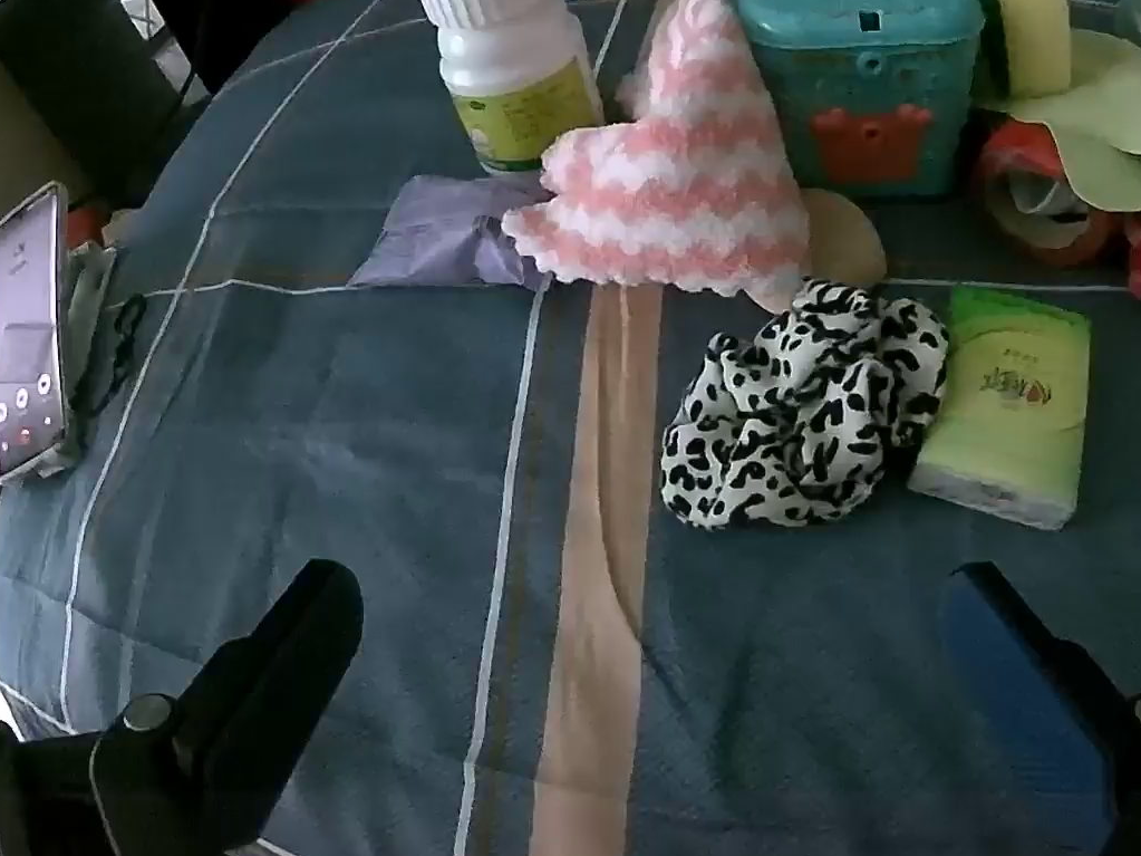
The translation of the green tissue pack located at <1005, 442> that puts it where the teal toy box located at <862, 23> is, in camera coordinates, is 0.032 m to the left, 0.135 m up and 0.020 m forward.
If the green tissue pack were picked up and set down at the black-and-white spotted scrunchie, it would have traveled across the image to the left.
The way the black-and-white spotted scrunchie must go, vertically in the frame, to land at the teal toy box located at <862, 23> is up.
